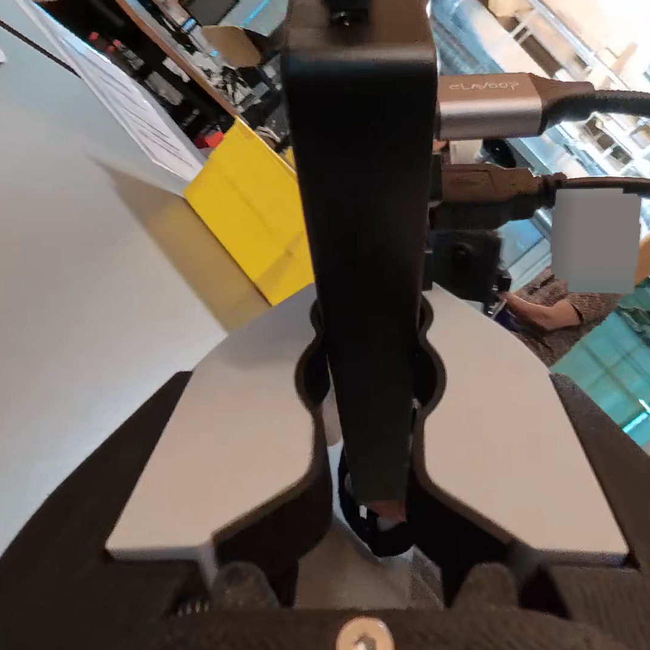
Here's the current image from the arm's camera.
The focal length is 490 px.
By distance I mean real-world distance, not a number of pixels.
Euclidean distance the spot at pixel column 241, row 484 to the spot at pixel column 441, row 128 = 79 millimetres
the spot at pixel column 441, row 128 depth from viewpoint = 100 millimetres
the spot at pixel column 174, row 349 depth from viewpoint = 289 millimetres
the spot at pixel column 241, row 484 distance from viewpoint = 74 millimetres
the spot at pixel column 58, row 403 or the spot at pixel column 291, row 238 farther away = the spot at pixel column 291, row 238
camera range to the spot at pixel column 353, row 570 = 267 millimetres
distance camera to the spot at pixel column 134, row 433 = 84 millimetres
